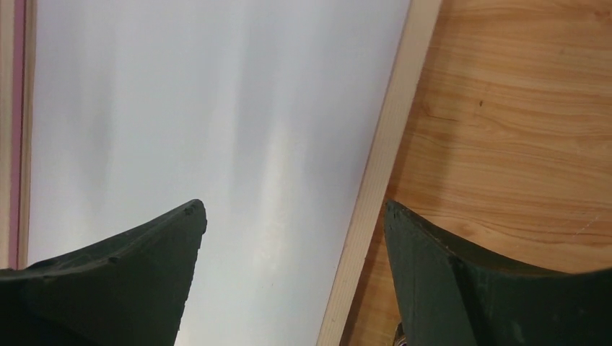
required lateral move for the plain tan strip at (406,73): right
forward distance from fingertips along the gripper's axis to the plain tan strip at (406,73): 93 millimeters
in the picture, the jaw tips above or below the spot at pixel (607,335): above
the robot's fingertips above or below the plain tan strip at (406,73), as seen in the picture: below
